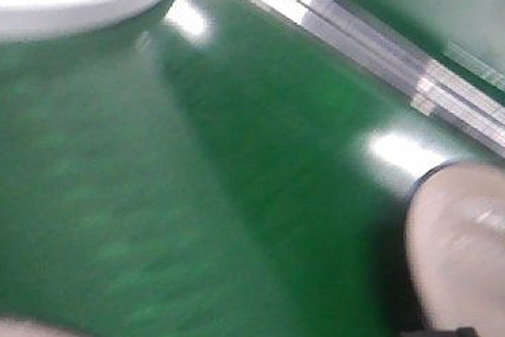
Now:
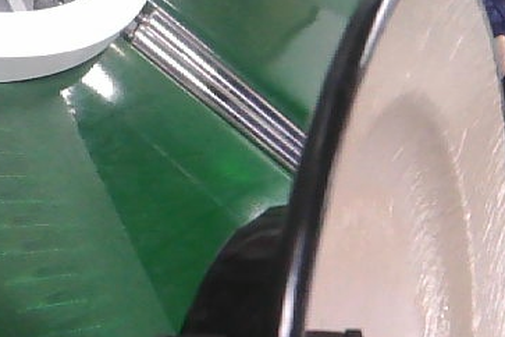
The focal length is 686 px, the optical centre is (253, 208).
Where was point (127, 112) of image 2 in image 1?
[215, 49]
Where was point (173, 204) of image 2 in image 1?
[274, 150]
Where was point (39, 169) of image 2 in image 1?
[122, 125]
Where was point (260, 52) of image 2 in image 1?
out of view
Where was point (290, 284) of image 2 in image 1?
moved
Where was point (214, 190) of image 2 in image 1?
[321, 130]
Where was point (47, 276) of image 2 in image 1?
[140, 246]
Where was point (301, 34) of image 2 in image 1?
out of view
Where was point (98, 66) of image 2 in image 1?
out of view
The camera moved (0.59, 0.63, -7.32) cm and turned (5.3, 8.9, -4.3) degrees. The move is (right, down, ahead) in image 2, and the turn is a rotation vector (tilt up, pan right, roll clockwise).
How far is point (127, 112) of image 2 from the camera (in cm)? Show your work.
Same point in image 1: (215, 49)
Lens distortion: small
With the camera's turn undone = (215, 49) rotated by (-5.3, -8.9, 4.3) degrees = (118, 106)
Disparity in x = 118 - 127 = -9 px, too small to triangulate
Depth by eye ≈ 59.7 cm
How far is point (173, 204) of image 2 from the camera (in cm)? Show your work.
Same point in image 1: (274, 150)
Lens distortion: small
With the camera's turn undone = (274, 150) rotated by (-5.3, -8.9, 4.3) degrees = (169, 211)
Disparity in y = 211 - 204 = 7 px, too small to triangulate
Depth by eye ≈ 57.7 cm
